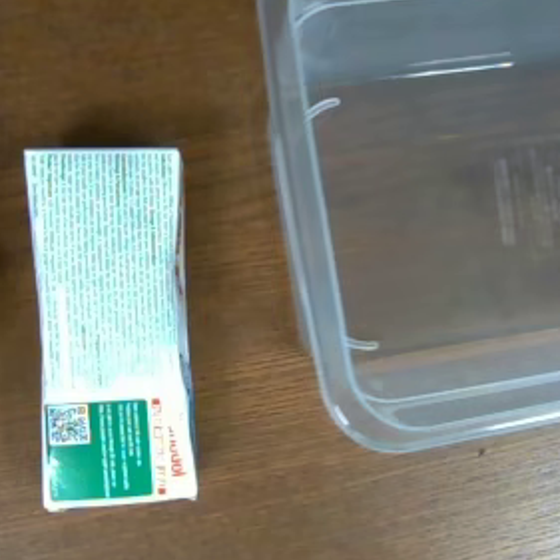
1. Before I do anything, I need to know how wide the white-and-green carton is.
A) 2 inches
B) 4 inches
A
2. How far does the white-and-green carton lie from the point of view of this shot?
A) 8 inches
B) 17 inches
A
3. The length of the white-and-green carton is what?
A) 5 inches
B) 1 inch
C) 8 inches
D) 3 inches
A
